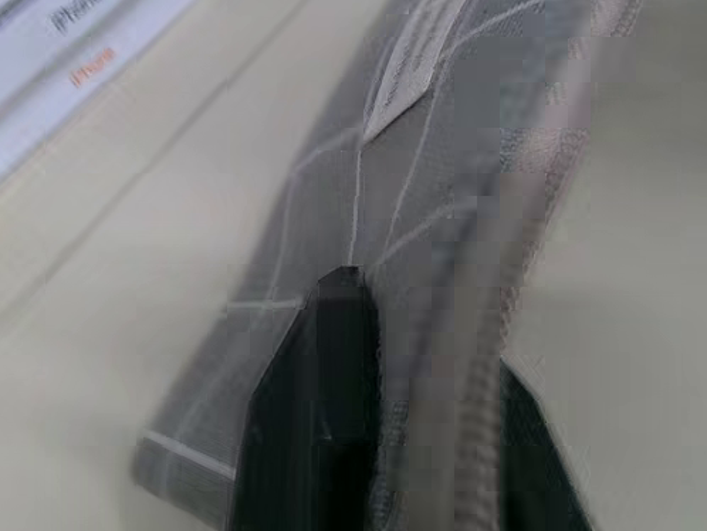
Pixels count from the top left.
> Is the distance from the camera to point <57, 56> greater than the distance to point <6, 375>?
yes
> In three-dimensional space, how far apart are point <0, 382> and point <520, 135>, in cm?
20.0 cm
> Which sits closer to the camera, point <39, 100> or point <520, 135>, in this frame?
point <520, 135>
